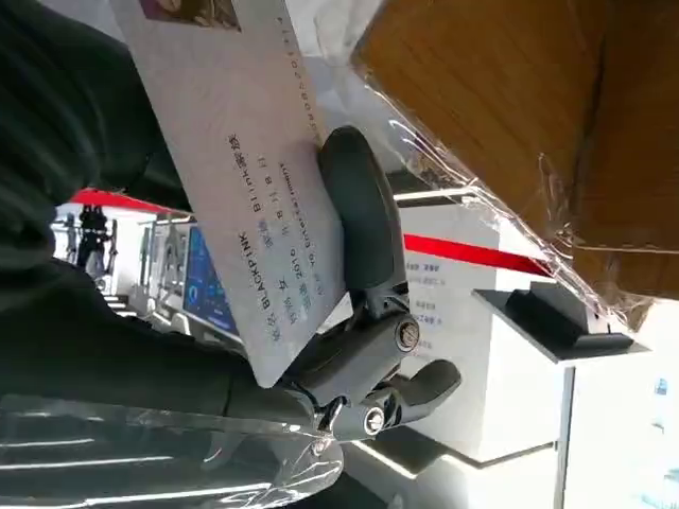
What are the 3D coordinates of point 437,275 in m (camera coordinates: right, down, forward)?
(0.782, 0.165, 3.591)

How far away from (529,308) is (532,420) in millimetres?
2726

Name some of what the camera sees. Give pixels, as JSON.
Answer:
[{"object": "white printed card", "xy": [245, 202]}, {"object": "plastic-wrapped cardboard box", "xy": [615, 139]}]

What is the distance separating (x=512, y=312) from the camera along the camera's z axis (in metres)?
1.153

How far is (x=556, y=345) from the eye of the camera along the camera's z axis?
103.3 centimetres

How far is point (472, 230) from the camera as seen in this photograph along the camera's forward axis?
334.8 centimetres

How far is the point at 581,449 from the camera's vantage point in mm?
3682

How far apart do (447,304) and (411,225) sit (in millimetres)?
765

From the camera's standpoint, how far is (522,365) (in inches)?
132.26

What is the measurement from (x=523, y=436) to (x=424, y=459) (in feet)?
2.543

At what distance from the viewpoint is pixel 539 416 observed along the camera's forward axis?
3490 millimetres

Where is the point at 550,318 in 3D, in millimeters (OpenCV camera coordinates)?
(543, 166, 1139)

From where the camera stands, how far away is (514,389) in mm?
3292

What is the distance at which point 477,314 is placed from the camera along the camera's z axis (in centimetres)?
325.8

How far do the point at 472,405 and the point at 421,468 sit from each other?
0.723m
